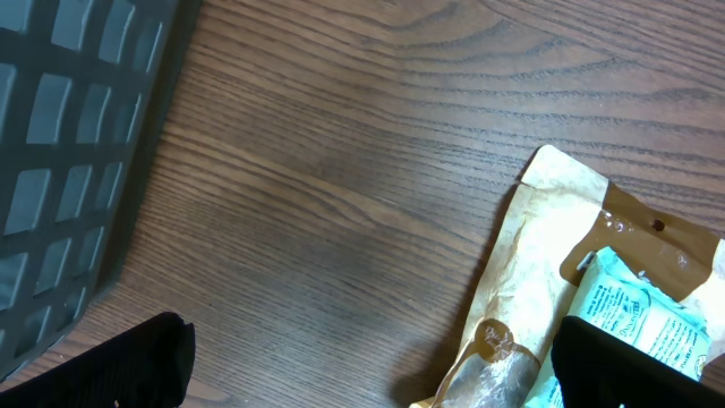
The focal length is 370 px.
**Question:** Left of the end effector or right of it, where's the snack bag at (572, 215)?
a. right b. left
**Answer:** a.

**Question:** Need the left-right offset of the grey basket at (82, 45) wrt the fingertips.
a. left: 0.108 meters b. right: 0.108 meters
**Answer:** a.

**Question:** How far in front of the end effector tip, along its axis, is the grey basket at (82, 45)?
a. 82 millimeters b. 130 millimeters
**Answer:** a.

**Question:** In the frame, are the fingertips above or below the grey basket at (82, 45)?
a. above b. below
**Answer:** b.

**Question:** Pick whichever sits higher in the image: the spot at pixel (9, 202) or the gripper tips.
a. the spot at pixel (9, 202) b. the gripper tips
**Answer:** a.

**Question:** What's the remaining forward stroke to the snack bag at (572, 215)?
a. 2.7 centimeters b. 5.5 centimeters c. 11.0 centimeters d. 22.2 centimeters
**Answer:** c.

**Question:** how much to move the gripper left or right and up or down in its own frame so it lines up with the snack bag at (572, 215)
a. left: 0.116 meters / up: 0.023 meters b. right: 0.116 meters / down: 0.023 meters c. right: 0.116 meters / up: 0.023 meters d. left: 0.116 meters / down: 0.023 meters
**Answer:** b.

